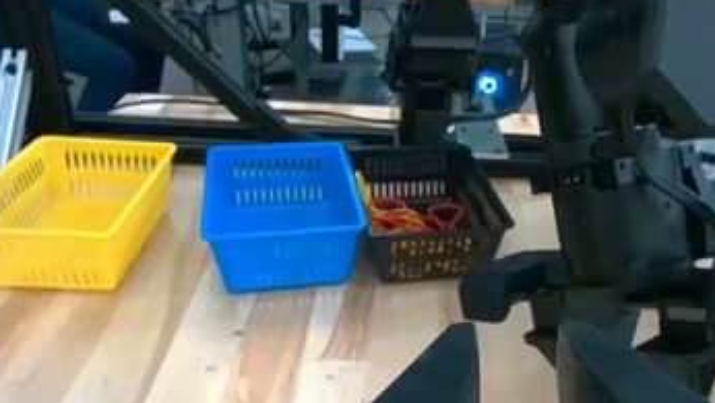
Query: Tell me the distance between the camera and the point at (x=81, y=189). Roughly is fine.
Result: 62 cm
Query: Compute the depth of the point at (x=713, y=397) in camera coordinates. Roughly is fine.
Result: 40 cm
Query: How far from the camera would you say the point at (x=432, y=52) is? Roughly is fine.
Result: 61 cm
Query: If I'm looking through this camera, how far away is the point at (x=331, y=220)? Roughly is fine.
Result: 59 cm
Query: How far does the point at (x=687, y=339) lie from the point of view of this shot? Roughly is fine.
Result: 25 cm
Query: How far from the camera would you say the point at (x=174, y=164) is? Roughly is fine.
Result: 71 cm
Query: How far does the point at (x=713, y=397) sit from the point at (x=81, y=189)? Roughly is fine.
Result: 53 cm
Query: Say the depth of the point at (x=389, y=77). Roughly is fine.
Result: 65 cm
